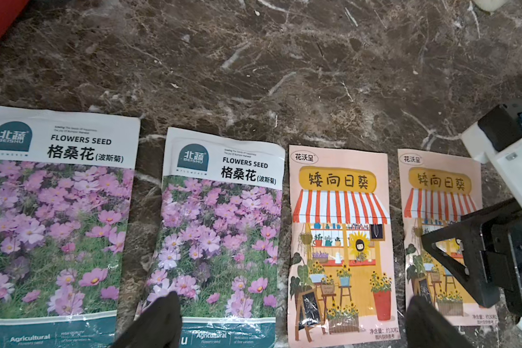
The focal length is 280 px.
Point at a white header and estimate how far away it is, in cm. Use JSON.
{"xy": [17, 134], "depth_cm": 22.0}
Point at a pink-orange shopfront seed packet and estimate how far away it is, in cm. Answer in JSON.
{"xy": [341, 299], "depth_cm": 26.6}
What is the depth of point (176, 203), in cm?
23.9
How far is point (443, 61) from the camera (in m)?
0.38
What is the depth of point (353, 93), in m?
0.33
